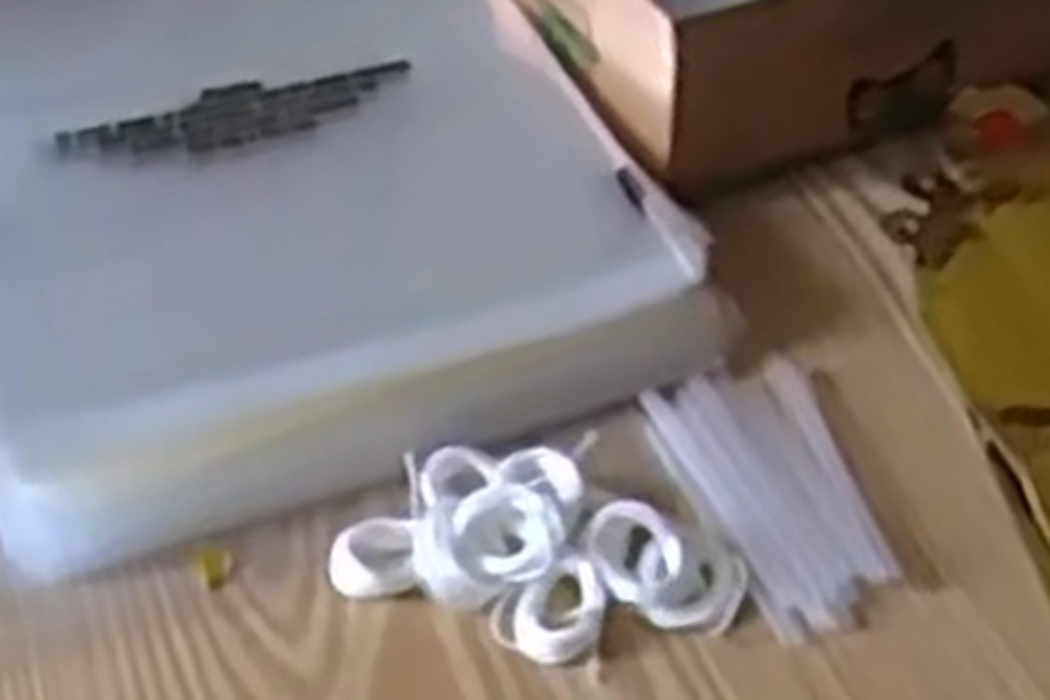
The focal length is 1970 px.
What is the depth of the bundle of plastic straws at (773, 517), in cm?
52.5
